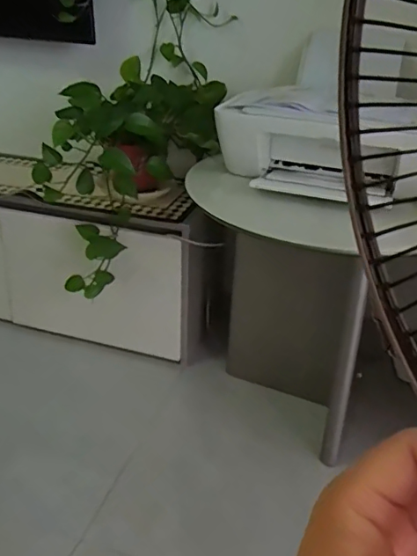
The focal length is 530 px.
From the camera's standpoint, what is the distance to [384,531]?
0.649 ft

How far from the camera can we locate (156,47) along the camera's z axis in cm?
125.8

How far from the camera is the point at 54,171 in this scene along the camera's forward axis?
1.237 metres

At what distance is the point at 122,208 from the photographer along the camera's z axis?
1.231 meters

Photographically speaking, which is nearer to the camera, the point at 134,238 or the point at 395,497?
the point at 395,497

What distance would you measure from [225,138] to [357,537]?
872 mm

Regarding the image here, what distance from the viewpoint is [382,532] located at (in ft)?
0.647

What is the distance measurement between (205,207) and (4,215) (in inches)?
22.53

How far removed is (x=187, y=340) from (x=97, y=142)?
1.747 feet

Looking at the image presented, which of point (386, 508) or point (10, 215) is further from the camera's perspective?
point (10, 215)

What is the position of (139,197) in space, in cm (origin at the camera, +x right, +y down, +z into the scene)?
(-15.7, -18.4, 120.4)

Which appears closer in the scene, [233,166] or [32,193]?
[233,166]

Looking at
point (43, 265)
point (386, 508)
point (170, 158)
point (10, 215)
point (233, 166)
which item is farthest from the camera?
point (43, 265)

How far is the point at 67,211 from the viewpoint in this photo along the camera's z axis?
1297 millimetres

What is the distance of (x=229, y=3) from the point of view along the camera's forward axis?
46.82 inches

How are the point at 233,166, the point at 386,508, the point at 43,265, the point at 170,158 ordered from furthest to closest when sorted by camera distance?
the point at 43,265, the point at 170,158, the point at 233,166, the point at 386,508

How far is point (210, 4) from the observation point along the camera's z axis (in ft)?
3.882

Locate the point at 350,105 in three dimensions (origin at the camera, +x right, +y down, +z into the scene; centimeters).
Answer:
(4.9, -5.9, 17.7)

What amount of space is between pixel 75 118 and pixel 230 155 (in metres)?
0.379

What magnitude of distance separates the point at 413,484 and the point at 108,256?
3.508 feet

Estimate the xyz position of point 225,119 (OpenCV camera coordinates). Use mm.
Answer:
(32, -297, 973)

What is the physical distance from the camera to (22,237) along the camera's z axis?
144.4 centimetres

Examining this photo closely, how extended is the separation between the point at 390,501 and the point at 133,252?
3.460 ft
